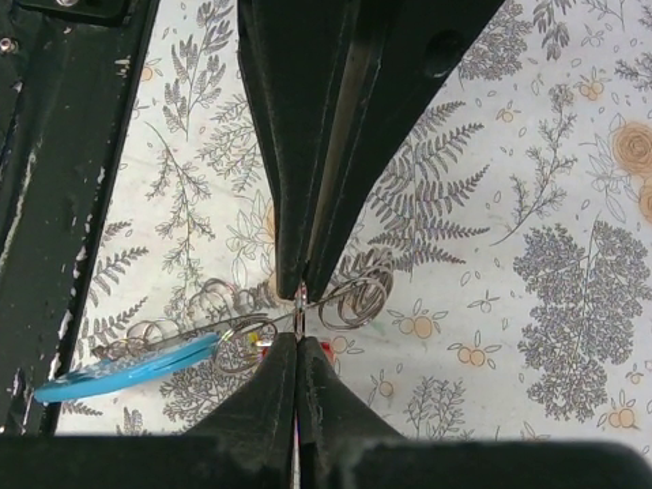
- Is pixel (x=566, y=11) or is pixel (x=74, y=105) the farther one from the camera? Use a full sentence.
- Between pixel (x=566, y=11) and pixel (x=74, y=105), the one lying at greater depth is pixel (x=566, y=11).
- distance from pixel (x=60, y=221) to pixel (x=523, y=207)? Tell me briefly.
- distance from pixel (x=60, y=221) to pixel (x=523, y=207) is roughly 28.3 cm
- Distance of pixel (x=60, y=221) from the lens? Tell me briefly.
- The range from the camera to pixel (x=60, y=221) is 30.5 cm.
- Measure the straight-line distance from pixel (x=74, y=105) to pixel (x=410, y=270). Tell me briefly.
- From pixel (x=74, y=105) to pixel (x=410, y=270) it is 23.0 cm.
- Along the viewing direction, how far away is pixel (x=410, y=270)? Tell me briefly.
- The depth at pixel (x=410, y=270) is 32.4 cm.
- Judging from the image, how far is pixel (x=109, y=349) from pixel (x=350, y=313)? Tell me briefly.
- Pixel (x=109, y=349) and pixel (x=350, y=313) are 13.8 cm apart.
